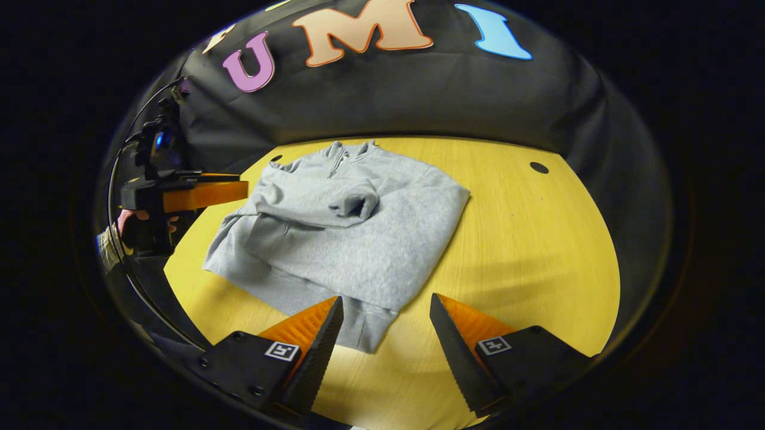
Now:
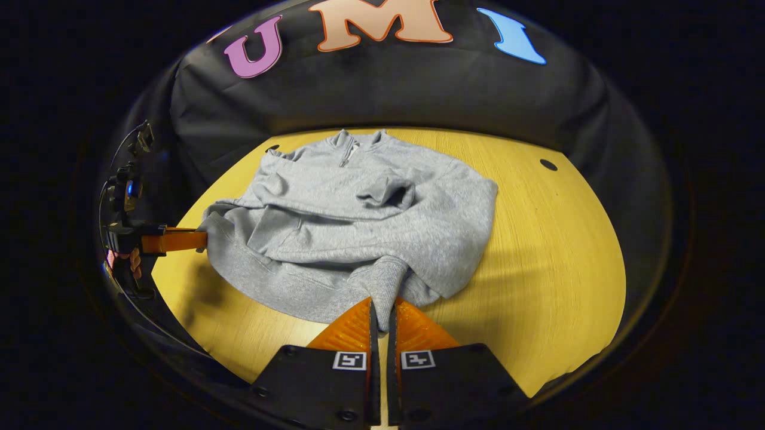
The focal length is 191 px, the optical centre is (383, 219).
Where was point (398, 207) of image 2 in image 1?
[359, 217]
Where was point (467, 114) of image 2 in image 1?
[454, 120]
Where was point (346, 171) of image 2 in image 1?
[331, 181]
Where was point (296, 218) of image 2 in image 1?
[283, 224]
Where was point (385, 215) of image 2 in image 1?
[349, 223]
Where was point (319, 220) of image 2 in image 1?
[301, 226]
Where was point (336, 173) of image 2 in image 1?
[322, 184]
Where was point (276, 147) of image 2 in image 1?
[278, 157]
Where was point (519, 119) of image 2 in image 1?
[510, 121]
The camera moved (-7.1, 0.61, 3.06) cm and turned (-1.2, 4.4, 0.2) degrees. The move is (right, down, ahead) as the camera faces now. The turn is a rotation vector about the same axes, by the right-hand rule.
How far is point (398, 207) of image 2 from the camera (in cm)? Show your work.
In image 1: (359, 217)
Lens distortion: small
Without the rotation = (359, 217) rotated by (1.2, -4.4, -0.2) degrees = (344, 213)
Shift in x = 344 - 398 = -54 px
Pixels from centre = 344 - 383 = -39 px
Depth = (focal length * move right - pixels from centre * move ahead) / shift = (191 * (-7.1) - (-39) * 3.06) / (-54) = (-1356.1 - (-119.34)) / (-54) = -1236.76 / (-54) = 22.9 cm
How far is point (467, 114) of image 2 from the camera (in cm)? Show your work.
In image 1: (454, 120)
Lens distortion: too large to triangulate
Estimated depth ~ 43.8 cm
